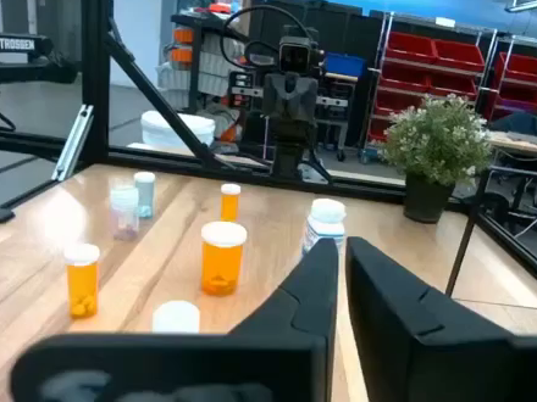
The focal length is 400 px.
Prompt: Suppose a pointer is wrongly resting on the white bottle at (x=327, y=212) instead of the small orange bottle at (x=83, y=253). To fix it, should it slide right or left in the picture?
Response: left

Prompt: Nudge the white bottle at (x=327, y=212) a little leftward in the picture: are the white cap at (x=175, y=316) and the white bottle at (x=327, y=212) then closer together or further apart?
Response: closer together

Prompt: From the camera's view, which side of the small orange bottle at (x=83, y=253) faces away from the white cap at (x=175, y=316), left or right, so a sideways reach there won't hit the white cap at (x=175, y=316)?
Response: left

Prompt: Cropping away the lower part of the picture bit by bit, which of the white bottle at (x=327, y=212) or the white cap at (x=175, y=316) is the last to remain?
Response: the white bottle

